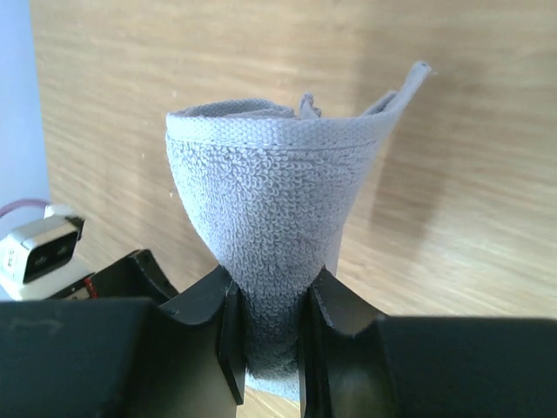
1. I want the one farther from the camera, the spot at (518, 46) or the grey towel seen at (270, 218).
spot at (518, 46)
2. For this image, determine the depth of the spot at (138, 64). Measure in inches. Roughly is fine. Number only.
15
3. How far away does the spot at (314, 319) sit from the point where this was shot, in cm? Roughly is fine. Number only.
7
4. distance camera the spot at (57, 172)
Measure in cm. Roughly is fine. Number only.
57
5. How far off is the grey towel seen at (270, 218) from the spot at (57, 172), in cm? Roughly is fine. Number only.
61
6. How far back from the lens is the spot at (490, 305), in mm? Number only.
224
